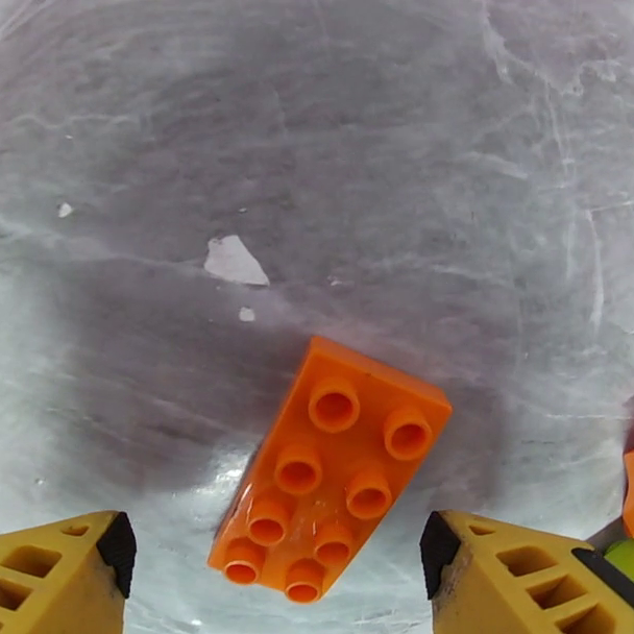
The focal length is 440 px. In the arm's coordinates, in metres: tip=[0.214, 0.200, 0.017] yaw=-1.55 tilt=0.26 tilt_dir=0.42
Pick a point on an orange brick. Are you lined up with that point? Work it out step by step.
Orange brick: pixel (331, 485)
Spot straight below the gripper: (283, 537)
Offset right in the picture ~ 0.009 m
Offset up in the picture ~ 0.017 m
Picture right, in the arm's axes = (cos(yaw), sin(yaw)) = (cos(-1.55), sin(-1.55)) = (0.021, -1.000)
Picture up, in the arm's axes = (-sin(yaw), cos(yaw)) = (1.000, 0.021)
Move = offset right * picture right + offset up * picture up = 0.009 * (0.021, -1.000) + 0.017 * (1.000, 0.021) = (0.017, -0.009) m
Target = tip + move = (0.214, 0.200) + (0.017, -0.009) = (0.231, 0.191) m
Distance to move = sqrt(0.017**2 + (-0.009)**2) = 0.019 m
Lined up (within 0.02 m)? 0.019 < 0.02, so yes
